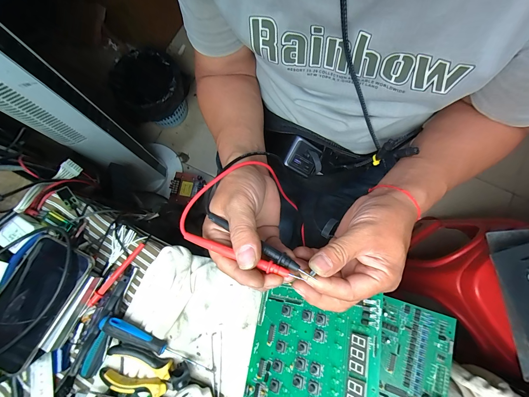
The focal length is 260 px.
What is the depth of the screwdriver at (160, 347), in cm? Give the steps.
Opposite edges: (100, 321), (214, 370)
Physical span across the line of sight ≈ 16.7 cm
Span in the image = √((214 - 100)² + (370 - 321)²) = 124 px
Depth = focal length × physical span / span in the image = 260 × 16.7 / 124 = 35.0 cm
